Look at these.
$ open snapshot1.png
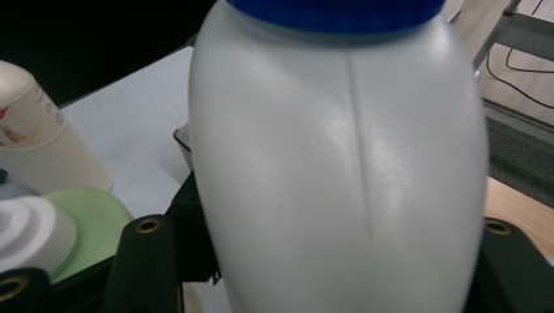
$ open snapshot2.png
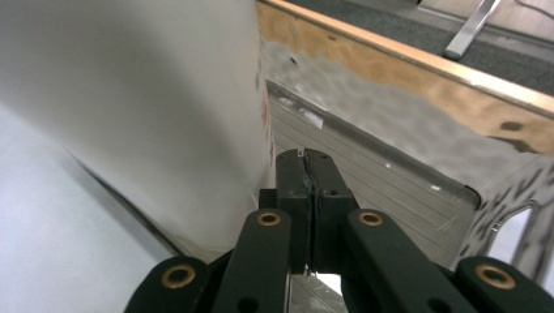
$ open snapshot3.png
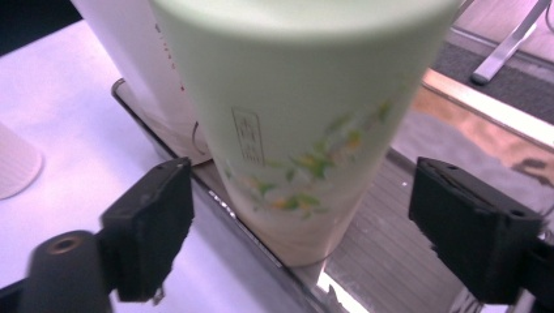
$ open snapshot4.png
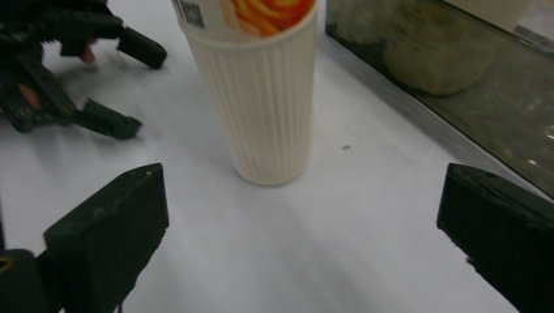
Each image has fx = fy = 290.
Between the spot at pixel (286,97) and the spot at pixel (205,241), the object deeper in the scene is the spot at pixel (205,241).
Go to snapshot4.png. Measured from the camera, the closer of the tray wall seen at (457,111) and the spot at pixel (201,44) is the spot at pixel (201,44).
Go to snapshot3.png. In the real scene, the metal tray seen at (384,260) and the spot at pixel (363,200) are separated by 0.047 metres, point to point.
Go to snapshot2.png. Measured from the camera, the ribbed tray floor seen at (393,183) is 0.198 metres away.
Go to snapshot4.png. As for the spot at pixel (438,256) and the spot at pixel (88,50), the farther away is the spot at pixel (88,50).
